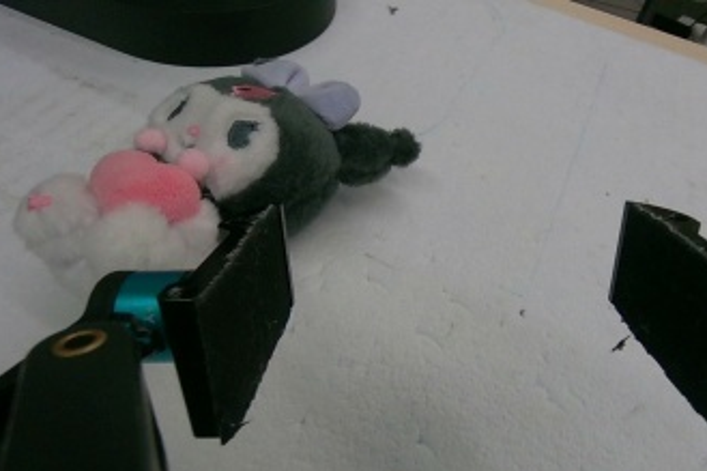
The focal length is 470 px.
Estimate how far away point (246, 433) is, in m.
0.144
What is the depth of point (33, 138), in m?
0.205
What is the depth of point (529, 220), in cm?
21.2
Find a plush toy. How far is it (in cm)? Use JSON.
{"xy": [248, 143], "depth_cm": 15.0}
